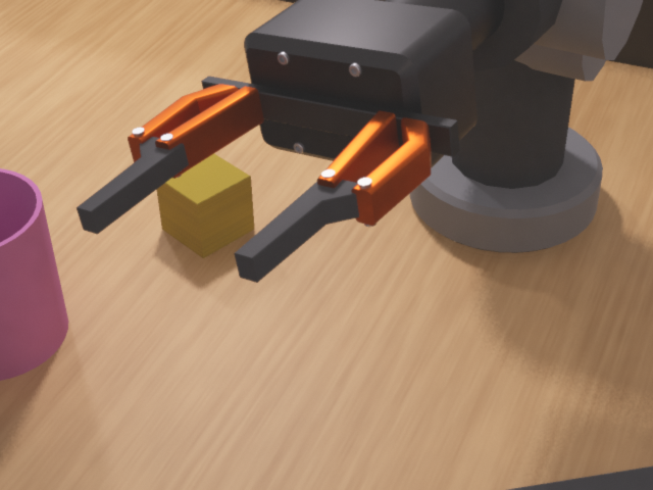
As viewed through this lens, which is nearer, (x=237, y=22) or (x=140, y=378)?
(x=140, y=378)

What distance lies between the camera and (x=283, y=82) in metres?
0.440

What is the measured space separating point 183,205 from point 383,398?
0.187m

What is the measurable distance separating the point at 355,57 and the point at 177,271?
320 millimetres

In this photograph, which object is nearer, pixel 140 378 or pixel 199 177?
pixel 140 378

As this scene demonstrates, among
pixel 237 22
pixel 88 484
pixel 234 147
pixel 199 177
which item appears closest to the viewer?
pixel 88 484

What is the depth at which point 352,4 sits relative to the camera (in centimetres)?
45.0

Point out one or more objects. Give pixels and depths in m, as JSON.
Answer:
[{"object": "cube", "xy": [207, 205], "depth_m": 0.690}]

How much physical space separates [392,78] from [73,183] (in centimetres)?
42.7

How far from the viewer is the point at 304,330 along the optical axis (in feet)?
2.153

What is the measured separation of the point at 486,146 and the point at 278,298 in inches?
6.41

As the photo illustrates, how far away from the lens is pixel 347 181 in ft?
1.237

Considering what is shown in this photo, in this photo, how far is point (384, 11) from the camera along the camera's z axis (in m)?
0.439

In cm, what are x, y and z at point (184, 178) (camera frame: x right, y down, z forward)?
(-9.2, -4.3, 70.6)

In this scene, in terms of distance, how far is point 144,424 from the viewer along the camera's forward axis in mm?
599

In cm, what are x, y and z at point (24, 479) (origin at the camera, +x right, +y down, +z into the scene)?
(-15.7, 12.2, 57.0)

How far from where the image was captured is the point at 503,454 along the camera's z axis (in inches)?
22.78

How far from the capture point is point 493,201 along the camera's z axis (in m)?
0.696
